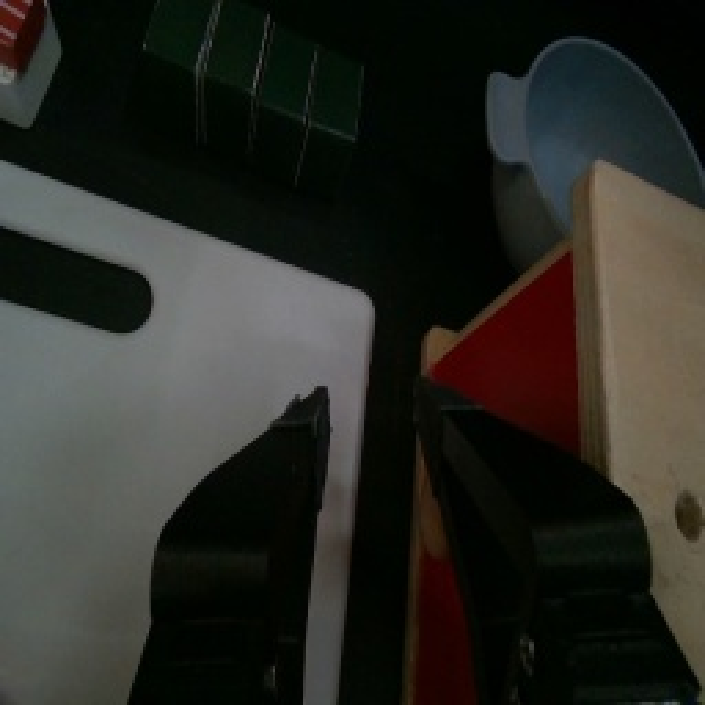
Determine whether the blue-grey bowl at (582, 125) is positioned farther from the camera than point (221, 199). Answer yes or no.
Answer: Yes
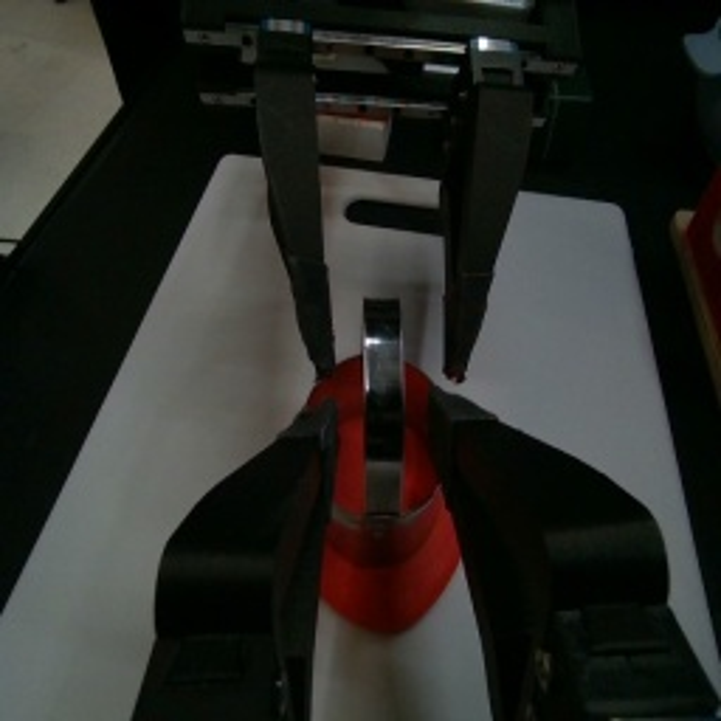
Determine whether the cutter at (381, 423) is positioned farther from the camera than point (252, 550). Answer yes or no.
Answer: Yes
